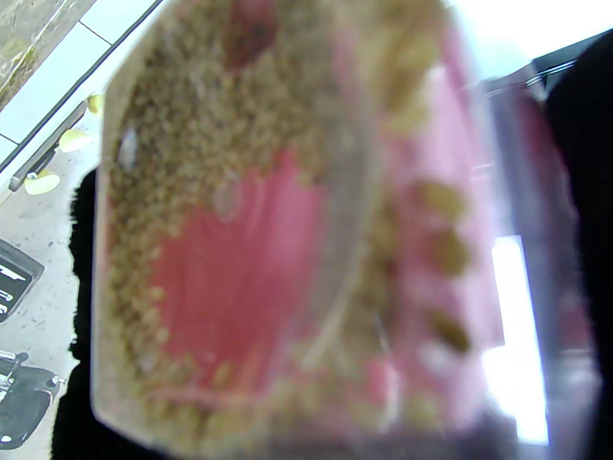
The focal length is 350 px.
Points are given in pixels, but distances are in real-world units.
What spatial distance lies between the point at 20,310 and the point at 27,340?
45 millimetres

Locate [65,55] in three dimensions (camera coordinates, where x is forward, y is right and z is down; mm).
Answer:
(567, -400, -290)

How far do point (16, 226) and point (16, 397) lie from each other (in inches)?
9.89

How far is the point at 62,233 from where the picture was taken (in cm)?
53.9

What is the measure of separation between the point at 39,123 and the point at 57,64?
0.105 meters

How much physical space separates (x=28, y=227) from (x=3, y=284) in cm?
8.9

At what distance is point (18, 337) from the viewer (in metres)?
0.503

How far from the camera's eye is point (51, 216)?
1.754 feet

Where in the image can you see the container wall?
(289, 243)

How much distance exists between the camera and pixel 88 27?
591mm

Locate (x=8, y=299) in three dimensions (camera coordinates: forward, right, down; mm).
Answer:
(500, -436, 101)

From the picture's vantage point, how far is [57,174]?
1.791ft

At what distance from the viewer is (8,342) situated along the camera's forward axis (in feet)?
1.632

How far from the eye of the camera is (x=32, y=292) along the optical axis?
1.689ft

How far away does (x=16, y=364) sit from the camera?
1.641 feet
